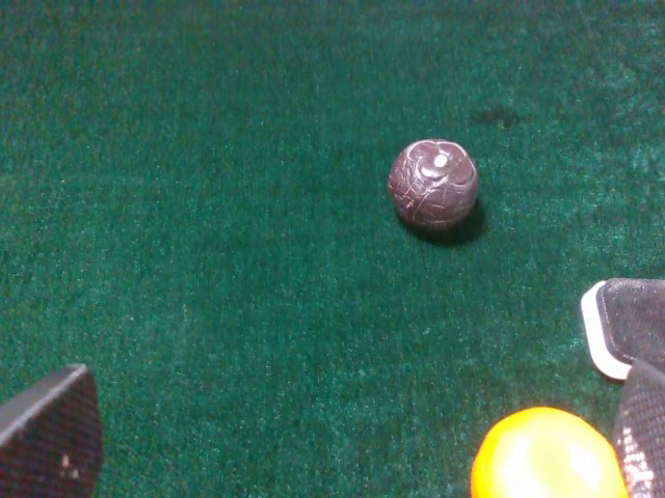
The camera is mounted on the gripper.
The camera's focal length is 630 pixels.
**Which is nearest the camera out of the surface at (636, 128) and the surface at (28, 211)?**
the surface at (28, 211)

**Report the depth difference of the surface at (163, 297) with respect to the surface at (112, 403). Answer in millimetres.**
approximately 294 millimeters

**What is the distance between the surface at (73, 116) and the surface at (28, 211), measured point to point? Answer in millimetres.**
approximately 86 millimeters

